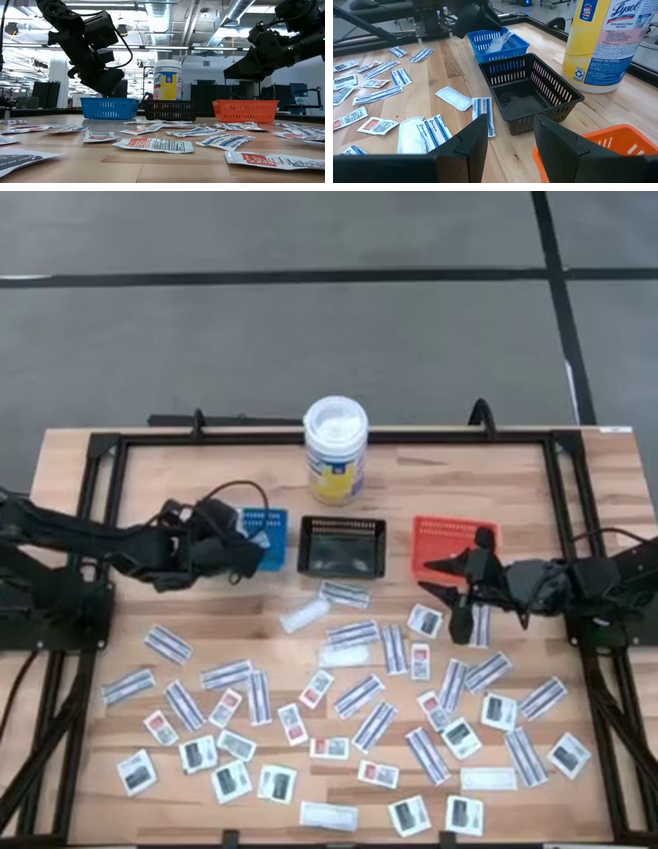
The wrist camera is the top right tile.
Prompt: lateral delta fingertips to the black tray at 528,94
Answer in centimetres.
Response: 5.0 to the right

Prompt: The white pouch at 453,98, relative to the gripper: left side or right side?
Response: left

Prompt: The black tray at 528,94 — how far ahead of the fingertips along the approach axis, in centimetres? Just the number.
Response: 19.3

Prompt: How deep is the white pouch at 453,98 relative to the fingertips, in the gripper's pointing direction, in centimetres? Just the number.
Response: 19.4

